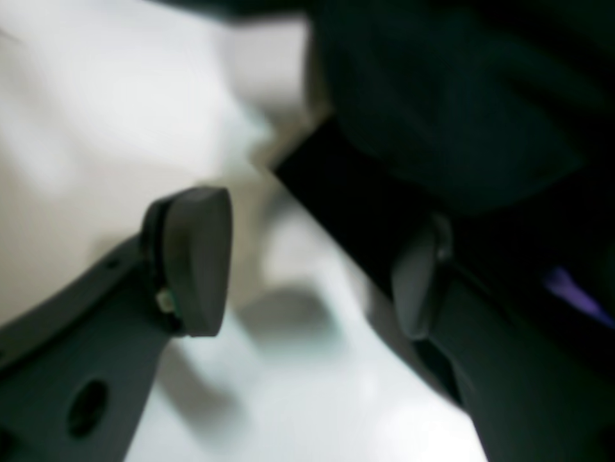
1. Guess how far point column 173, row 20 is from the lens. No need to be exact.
6 in.
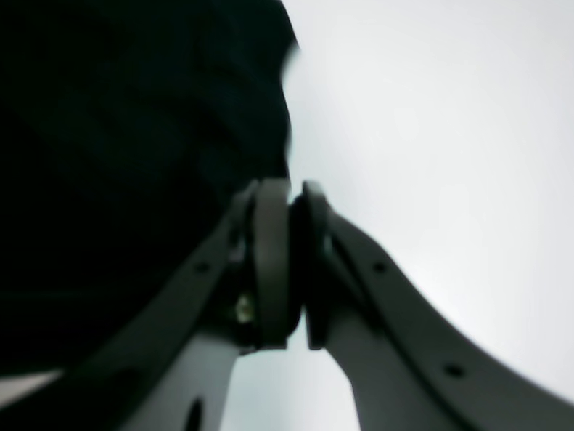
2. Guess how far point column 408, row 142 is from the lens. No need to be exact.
13 in.
